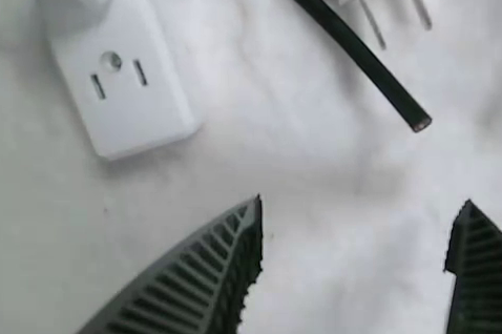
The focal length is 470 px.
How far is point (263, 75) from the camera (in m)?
0.139
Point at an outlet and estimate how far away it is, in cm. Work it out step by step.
Pixel: (117, 66)
Edge pixels: (68, 85), (167, 44)
Apparent span = √((167 - 68)² + (85 - 44)²) = 107 px
Actual span ≈ 2.9 cm
Depth = focal length × actual span / apparent span = 470 × 2.9 / 107 = 12.7 cm
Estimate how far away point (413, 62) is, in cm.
13.2
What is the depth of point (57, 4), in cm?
11.8
